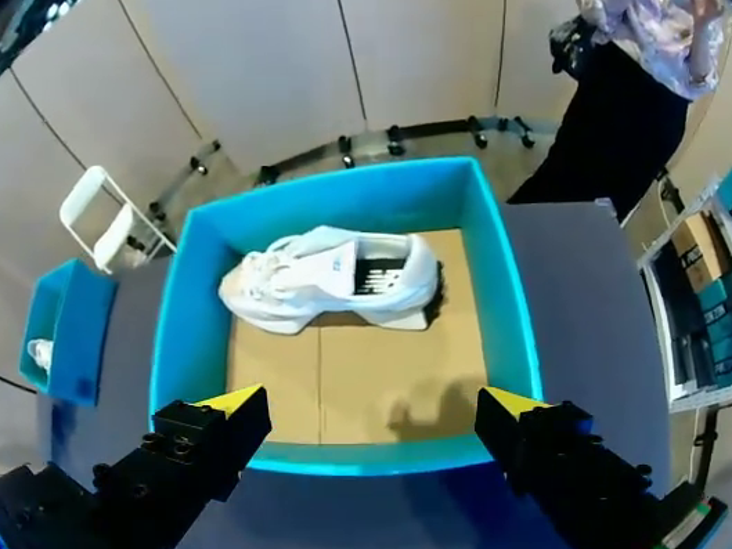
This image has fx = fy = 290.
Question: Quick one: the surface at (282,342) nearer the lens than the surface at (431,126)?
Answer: Yes

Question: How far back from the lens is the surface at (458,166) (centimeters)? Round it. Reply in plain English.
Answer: 31 centimetres, roughly.

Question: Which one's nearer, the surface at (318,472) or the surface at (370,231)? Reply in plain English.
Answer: Looks like the surface at (318,472).

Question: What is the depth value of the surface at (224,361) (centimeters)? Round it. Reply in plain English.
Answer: Close to 37 centimetres.

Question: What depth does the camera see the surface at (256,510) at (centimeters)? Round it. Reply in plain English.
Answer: Estimated at 28 centimetres.

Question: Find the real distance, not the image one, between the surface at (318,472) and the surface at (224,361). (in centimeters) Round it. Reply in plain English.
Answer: I get 26 centimetres.

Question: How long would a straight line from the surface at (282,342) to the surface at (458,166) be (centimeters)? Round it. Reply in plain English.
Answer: The distance is about 32 centimetres.

